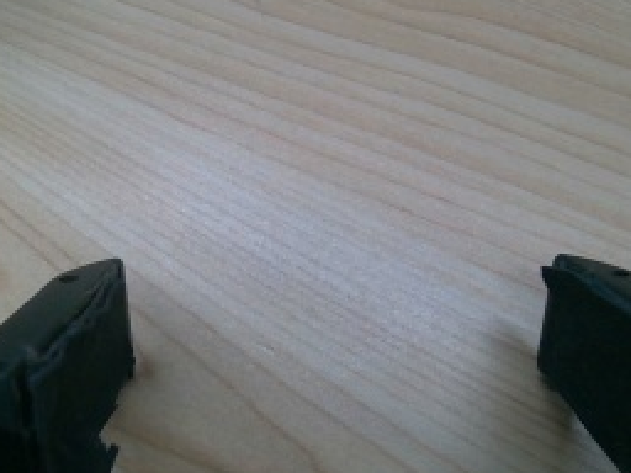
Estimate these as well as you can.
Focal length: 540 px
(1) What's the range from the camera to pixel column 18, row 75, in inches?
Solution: 5.5
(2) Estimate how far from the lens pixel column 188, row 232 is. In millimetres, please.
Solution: 117
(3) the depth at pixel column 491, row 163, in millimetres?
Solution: 129
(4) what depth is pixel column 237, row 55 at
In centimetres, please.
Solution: 14.5
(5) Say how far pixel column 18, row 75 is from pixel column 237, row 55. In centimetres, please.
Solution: 5.8
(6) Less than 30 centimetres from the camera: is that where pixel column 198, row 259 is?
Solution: Yes.
